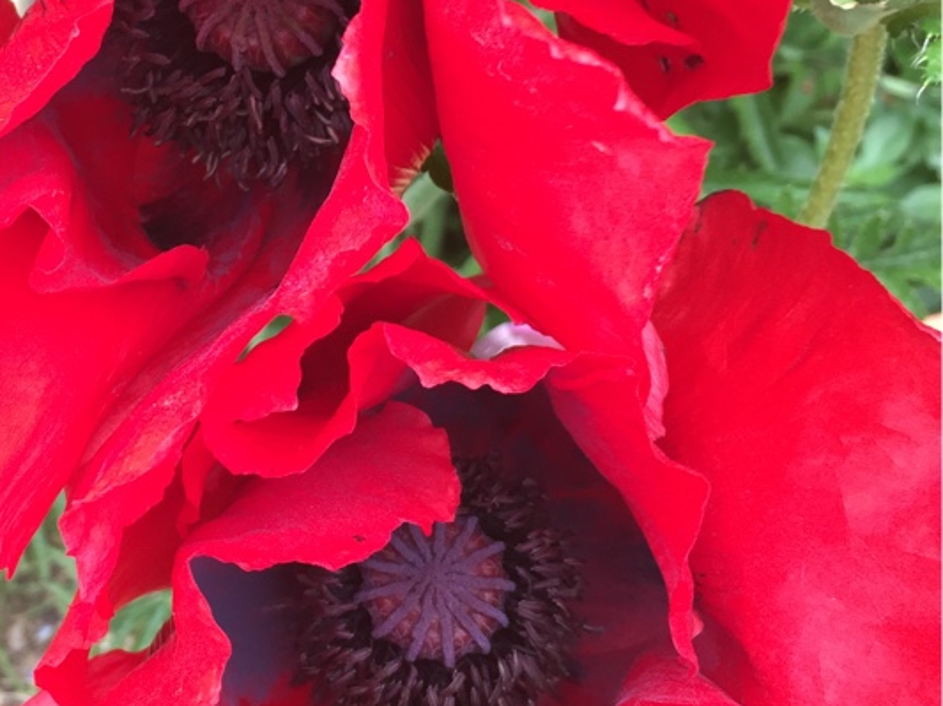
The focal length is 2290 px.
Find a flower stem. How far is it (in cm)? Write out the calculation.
Location: (846, 122)
Edge pixels: (814, 227), (878, 25)
Size in pixels = √((878 − 814)² + (227 − 25)²) = 212 px
Real size ≈ 3.7 cm
Distance from the camera = focal length × real size ÷ size in pixels = 2290 × 3.7 ÷ 212 = 40.0 cm
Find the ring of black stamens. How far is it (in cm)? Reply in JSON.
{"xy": [475, 675], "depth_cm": 35.8}
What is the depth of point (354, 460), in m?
0.33
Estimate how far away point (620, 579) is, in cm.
36.0
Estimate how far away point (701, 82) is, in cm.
31.3
